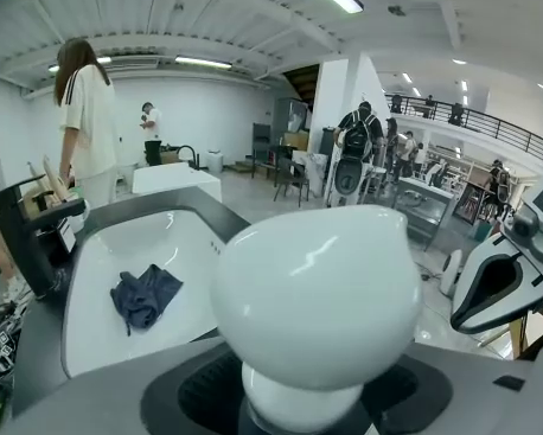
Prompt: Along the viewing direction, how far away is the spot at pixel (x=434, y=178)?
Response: about 97.1 in

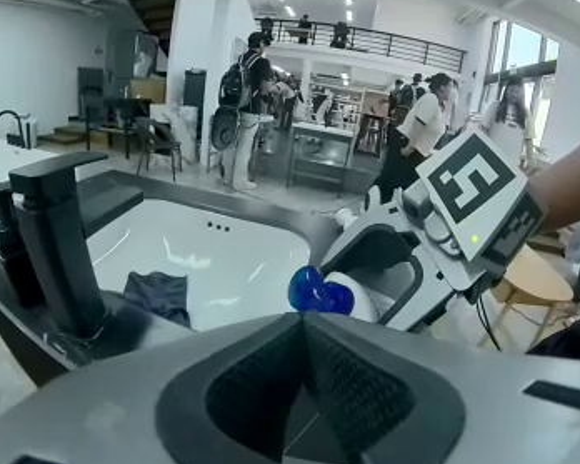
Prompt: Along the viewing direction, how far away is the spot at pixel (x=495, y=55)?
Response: about 115.1 in

